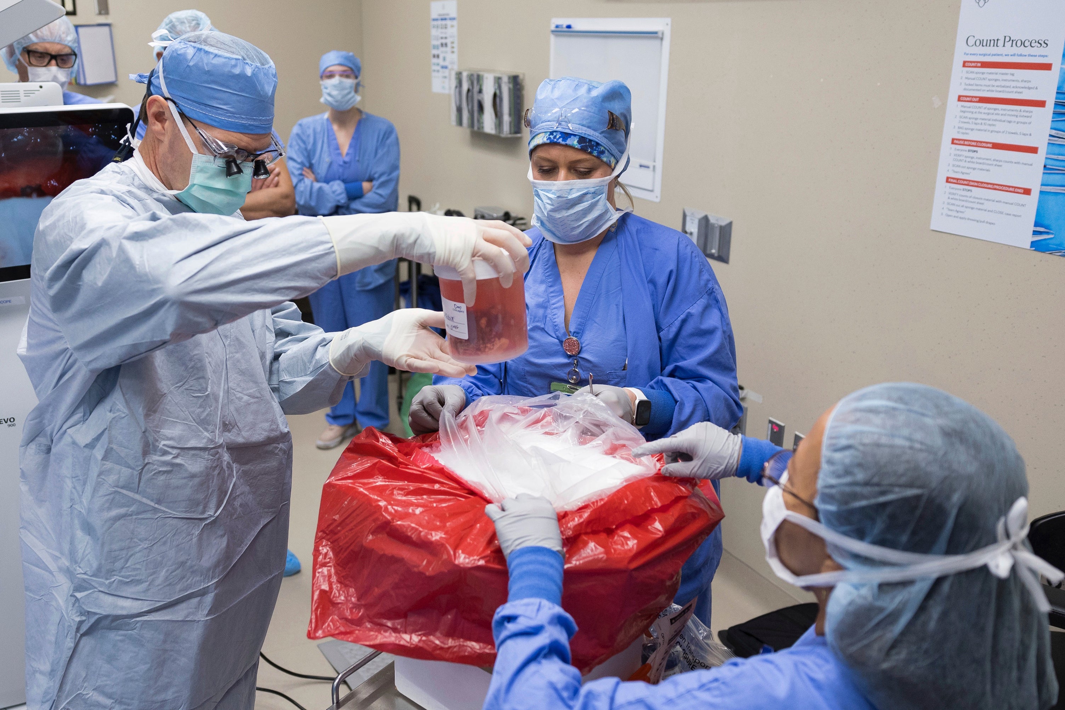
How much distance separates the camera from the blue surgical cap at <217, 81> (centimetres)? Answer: That's 160.4 cm.
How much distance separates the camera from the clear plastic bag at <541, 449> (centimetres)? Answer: That's 152.6 cm.
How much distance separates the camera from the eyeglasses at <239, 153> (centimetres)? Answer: That's 165.1 cm.
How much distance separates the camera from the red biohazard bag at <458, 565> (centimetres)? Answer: That's 132.4 cm.
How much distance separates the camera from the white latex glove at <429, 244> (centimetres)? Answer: That's 140.3 cm.
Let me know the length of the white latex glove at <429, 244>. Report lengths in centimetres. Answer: Probably 26.2 cm.
